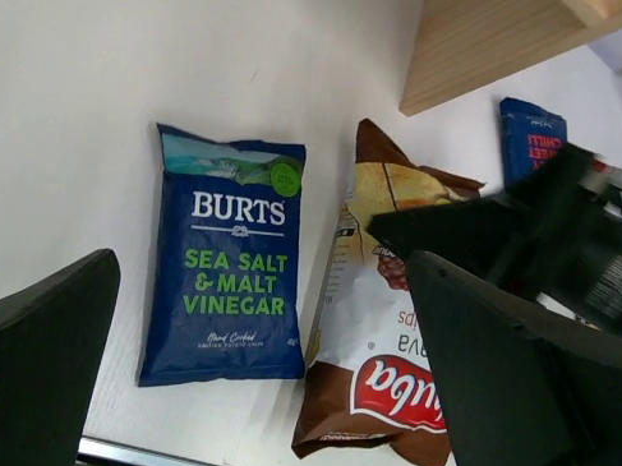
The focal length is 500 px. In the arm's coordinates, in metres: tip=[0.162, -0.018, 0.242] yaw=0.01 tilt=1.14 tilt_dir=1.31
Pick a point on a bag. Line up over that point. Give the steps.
Bag: pixel (224, 305)
Going straight down, the gripper lands at: (98, 282)
Gap right in the picture ≈ 0.087 m
Gap up in the picture ≈ -0.015 m
Picture right, in the arm's axes = (cos(yaw), sin(yaw)) = (cos(0.01), sin(0.01)) = (1.000, 0.010)
Picture up, in the arm's axes = (-sin(yaw), cos(yaw)) = (-0.010, 1.000)
Move = gap right · picture right + gap up · picture up = 0.087 · (1.000, 0.010) + (-0.015) · (-0.010, 1.000) = (0.087, -0.014) m
Target = tip + move = (0.162, -0.018) + (0.087, -0.014) = (0.249, -0.032) m
Length of the move = √(0.087² + (-0.014)²) = 0.088 m
Lined up before the move (within 0.02 m)? 0.088 ≥ 0.02, so no
